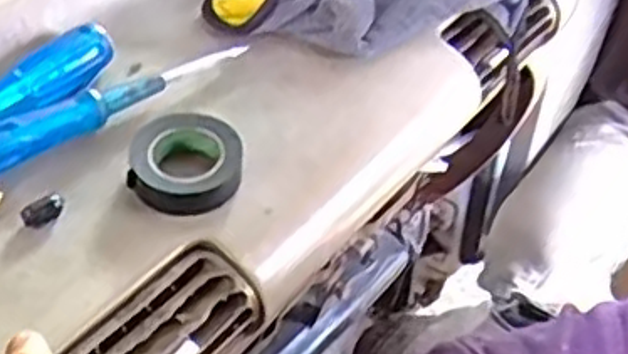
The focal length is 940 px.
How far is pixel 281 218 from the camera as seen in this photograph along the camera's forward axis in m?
0.467

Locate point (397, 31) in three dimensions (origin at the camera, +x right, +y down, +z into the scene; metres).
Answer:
(0.048, -0.085, 0.544)

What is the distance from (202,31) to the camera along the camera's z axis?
21.43 inches

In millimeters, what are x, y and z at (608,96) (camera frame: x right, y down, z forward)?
(363, -100, 1165)

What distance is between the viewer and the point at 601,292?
1266 mm

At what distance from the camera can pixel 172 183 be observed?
452 mm

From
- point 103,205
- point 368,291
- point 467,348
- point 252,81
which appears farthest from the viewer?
point 368,291

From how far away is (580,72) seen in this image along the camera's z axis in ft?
3.444

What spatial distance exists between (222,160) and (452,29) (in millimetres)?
192

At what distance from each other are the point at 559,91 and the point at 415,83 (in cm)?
56.2

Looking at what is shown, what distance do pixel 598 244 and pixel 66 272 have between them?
0.930 metres

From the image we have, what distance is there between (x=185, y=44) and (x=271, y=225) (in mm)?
136

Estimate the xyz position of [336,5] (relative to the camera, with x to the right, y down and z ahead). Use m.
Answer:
(0.013, -0.099, 0.541)

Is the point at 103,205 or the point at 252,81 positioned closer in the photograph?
the point at 103,205

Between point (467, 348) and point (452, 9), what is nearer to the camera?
point (467, 348)

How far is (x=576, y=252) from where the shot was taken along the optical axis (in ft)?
4.002

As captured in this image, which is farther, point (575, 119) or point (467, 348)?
point (575, 119)

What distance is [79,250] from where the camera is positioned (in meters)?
0.435

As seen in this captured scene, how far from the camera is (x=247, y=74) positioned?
51.7 centimetres

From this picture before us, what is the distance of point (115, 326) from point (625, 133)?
2.856ft

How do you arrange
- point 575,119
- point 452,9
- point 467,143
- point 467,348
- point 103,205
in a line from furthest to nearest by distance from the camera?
point 575,119 → point 467,143 → point 452,9 → point 103,205 → point 467,348

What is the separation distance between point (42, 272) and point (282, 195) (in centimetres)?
12.4

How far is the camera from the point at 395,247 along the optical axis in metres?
0.904
